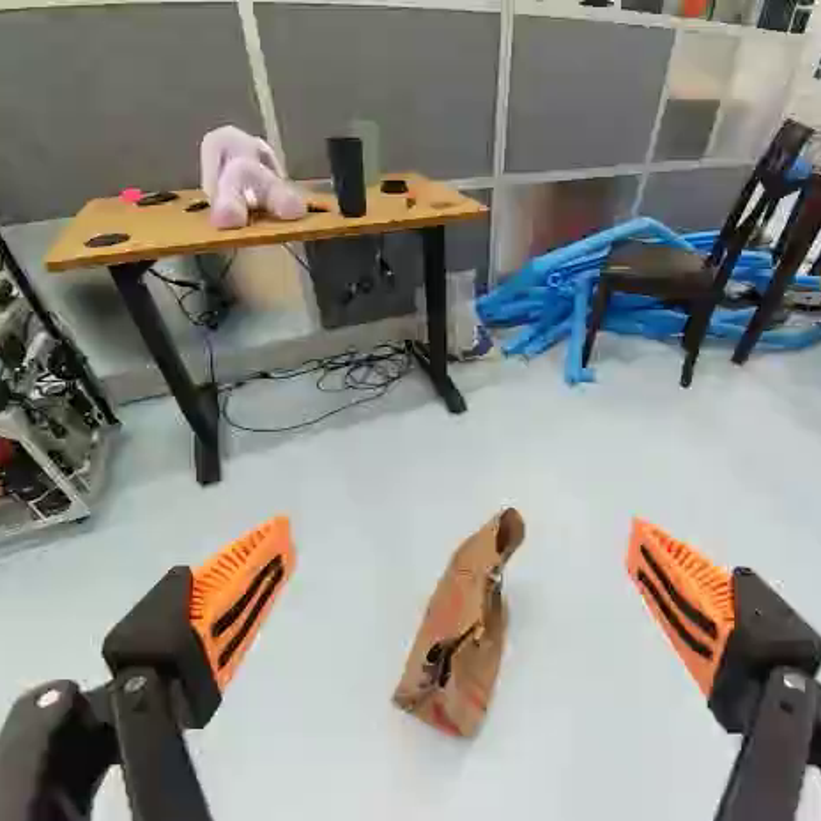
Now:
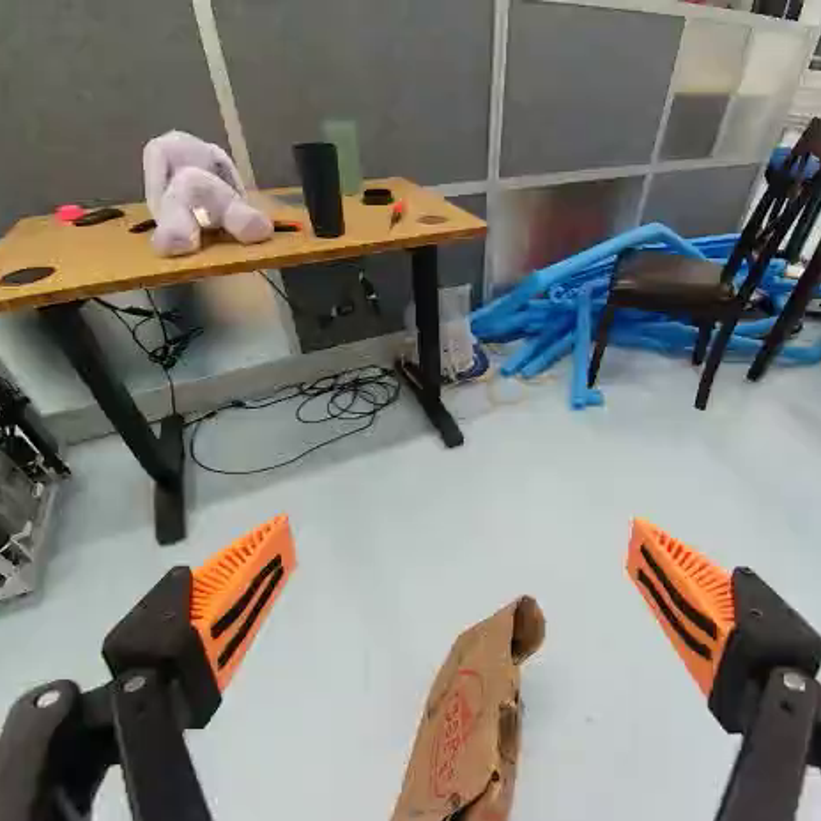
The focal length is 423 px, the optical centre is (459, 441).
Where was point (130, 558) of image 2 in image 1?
[172, 498]
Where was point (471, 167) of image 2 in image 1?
[478, 164]
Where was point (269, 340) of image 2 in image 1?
[294, 315]
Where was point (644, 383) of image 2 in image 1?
[635, 364]
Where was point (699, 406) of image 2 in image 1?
[684, 383]
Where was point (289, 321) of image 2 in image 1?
[312, 296]
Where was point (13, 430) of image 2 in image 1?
[75, 384]
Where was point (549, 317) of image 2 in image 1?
[548, 303]
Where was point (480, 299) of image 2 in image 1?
[485, 286]
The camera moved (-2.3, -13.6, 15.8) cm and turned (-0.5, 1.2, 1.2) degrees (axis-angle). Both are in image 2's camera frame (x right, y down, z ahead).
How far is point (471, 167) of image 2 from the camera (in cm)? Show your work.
Same point in image 1: (478, 164)
Lens distortion: small
Corrected for the turn = (478, 164) rotated by (0.5, -1.2, -1.2) degrees = (463, 159)
Shift in x = 463 - 471 = -8 px, too small to triangulate
Depth by eye ≈ 138.1 cm
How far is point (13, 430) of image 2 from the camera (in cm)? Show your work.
Same point in image 1: (75, 384)
Lens distortion: too large to triangulate
Depth by eye ≈ 109.2 cm
